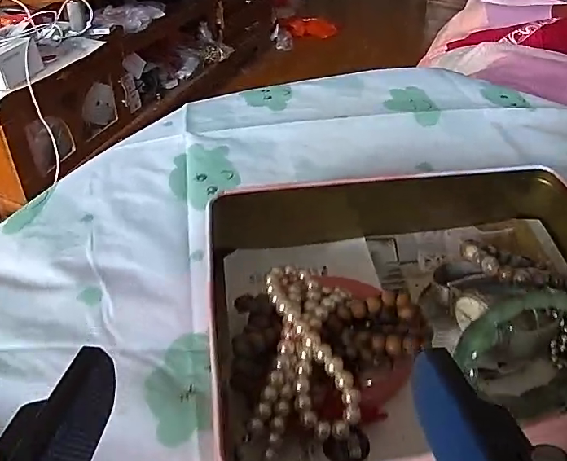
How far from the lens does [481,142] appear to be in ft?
1.159

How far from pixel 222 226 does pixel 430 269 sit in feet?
0.373

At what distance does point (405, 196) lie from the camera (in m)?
0.263

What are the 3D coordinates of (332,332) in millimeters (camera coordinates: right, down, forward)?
(20, 42, 202)

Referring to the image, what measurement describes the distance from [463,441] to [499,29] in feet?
3.085

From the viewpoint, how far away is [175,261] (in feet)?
0.878

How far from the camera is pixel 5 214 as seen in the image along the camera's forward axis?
1.188 metres

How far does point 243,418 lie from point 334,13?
9.132 feet

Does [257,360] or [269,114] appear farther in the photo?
[269,114]

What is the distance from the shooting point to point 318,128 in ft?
1.187

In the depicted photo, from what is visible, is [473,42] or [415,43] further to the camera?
[415,43]

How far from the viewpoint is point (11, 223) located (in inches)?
11.35

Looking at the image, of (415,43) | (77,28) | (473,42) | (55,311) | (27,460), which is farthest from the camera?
(415,43)

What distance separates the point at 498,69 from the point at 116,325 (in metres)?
0.596

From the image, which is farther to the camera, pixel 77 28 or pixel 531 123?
pixel 77 28

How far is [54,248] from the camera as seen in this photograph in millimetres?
266

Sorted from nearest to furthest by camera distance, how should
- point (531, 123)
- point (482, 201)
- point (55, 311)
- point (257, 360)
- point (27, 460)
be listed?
point (27, 460) < point (257, 360) < point (55, 311) < point (482, 201) < point (531, 123)

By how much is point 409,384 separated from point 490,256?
0.296 feet

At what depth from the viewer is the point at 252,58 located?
2.000 metres

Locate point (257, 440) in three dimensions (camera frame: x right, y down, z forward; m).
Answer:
(-0.009, 0.079, 0.178)

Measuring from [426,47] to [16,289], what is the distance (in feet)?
7.791

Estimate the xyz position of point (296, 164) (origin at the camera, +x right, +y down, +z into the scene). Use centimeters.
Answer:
(0.9, -4.4, 33.6)

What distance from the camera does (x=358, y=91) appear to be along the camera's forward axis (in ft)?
1.343
